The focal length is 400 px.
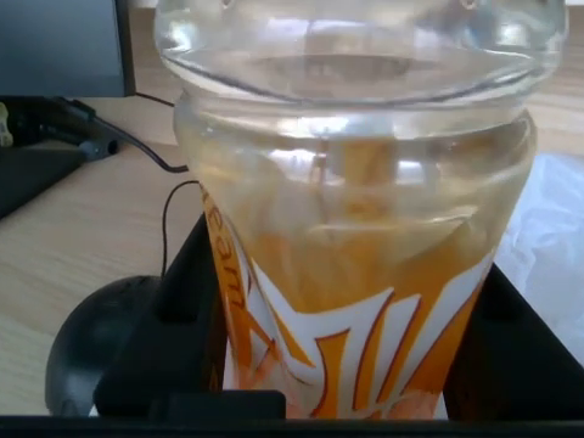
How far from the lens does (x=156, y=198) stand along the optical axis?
1.292ft

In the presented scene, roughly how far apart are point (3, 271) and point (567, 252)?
0.384m

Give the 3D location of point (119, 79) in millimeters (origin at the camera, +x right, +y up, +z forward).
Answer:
(-130, 106, 304)

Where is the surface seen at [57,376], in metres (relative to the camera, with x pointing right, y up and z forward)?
(-0.119, -0.080, 0.204)

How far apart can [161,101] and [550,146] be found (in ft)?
1.305

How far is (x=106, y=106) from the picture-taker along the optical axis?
48.4 centimetres

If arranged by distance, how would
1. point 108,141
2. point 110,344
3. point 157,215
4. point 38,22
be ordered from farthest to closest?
point 108,141
point 157,215
point 38,22
point 110,344

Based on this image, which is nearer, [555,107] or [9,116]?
[555,107]

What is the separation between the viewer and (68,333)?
0.701 ft

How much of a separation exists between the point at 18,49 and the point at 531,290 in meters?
0.396

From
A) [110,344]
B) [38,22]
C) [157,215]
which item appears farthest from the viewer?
[157,215]

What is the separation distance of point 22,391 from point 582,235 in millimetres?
318

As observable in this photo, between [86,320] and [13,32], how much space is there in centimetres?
24.0

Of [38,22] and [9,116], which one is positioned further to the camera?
[9,116]

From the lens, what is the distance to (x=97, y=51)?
300 millimetres

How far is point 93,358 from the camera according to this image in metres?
0.202

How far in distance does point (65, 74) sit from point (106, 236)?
5.20 inches

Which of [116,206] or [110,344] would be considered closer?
[110,344]

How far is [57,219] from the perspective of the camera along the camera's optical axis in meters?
0.369

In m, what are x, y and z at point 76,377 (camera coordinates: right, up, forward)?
(-0.108, -0.079, 0.200)

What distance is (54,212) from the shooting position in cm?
37.9

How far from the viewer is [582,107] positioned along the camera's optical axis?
1.124 ft

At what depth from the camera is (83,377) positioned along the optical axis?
199 millimetres
